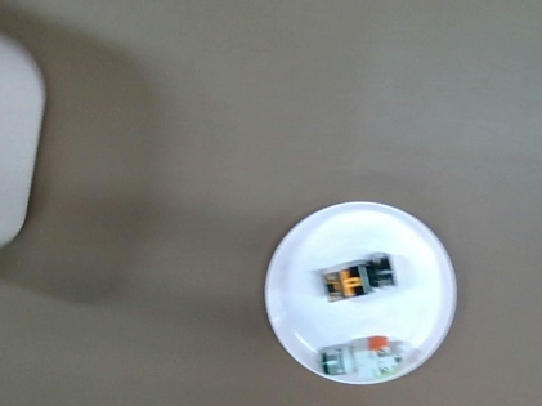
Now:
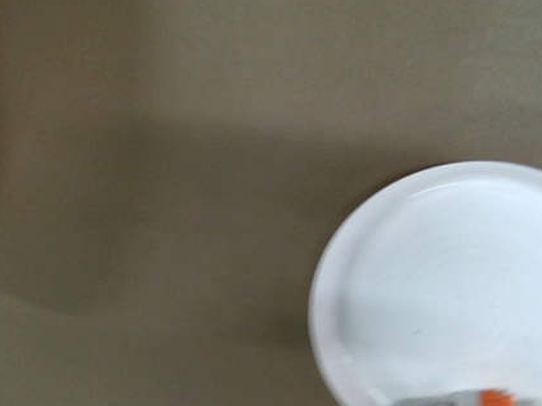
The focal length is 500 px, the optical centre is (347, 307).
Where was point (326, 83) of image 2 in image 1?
[273, 158]
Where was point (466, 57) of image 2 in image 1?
[351, 147]
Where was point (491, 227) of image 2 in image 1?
[369, 239]
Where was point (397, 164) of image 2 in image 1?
[315, 204]
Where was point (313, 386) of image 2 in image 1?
[264, 344]
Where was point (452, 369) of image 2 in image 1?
[352, 325]
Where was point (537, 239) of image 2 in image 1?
[394, 245]
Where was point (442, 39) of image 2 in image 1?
[337, 137]
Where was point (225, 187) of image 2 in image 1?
[209, 217]
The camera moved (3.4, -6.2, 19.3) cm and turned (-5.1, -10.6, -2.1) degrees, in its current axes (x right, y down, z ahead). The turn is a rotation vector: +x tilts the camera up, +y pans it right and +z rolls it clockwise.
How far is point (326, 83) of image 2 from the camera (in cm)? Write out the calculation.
In image 1: (273, 158)
Lens distortion: small
Without the rotation = (273, 158) rotated by (5.1, 10.6, 2.1) degrees = (372, 109)
Parallax in x = 372 − 326 = 46 px
Pixels from centre = 372 − 347 = 25 px
Depth = (focal length × move right − pixels from centre × move ahead) / parallax = (500 × 3.4 − 25 × 19.3) / 46 = (1700 − 482.5) / 46 = 1217.5 / 46 = 26.5 cm
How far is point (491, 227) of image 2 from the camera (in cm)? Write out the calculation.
In image 1: (369, 239)
Lens distortion: small
Without the rotation = (369, 239) rotated by (5.1, 10.6, 2.1) degrees = (468, 193)
Parallax in y = 193 − 227 = -34 px
Pixels from centre = 193 − 307 = -114 px
Depth = (focal length × move down − pixels from centre × move ahead) / parallax = (500 × (-6.2) − (-114) × 19.3) / (-34) = (-3100 − (-2200.2)) / (-34) = -899.8 / (-34) = 26.5 cm
